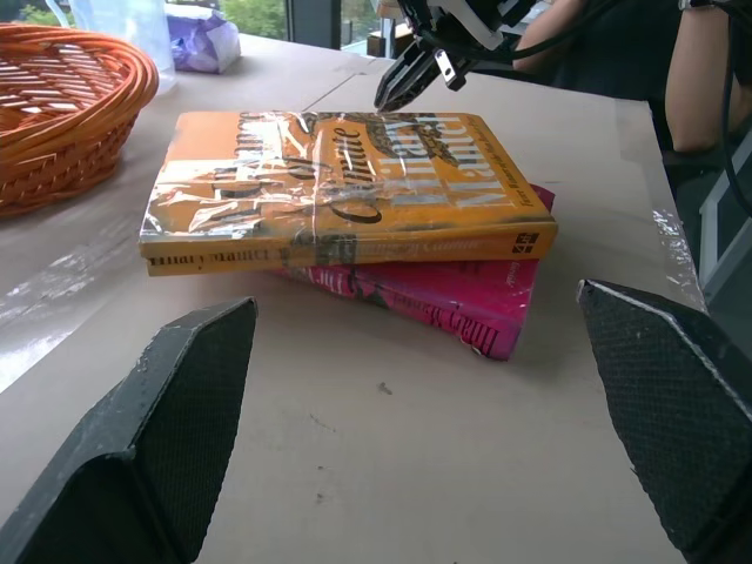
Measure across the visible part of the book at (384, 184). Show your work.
Real span ≈ 20.3 cm
Edge pixels: (150, 195), (523, 178)
Span in pixels = √((523 − 150)² + (195 − 178)²) = 373 px
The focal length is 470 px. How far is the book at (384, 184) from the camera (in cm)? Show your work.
Distance from the camera = focal length × real span / span in pixels = 470 × 20.3 / 373 = 25.6 cm
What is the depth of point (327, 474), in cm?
17.5
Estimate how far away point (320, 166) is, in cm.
26.5
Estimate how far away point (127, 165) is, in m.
0.36
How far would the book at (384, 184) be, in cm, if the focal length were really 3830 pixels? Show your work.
Distance from the camera = focal length × real span / span in pixels = 3830 × 20.3 / 373 = 208.4 cm
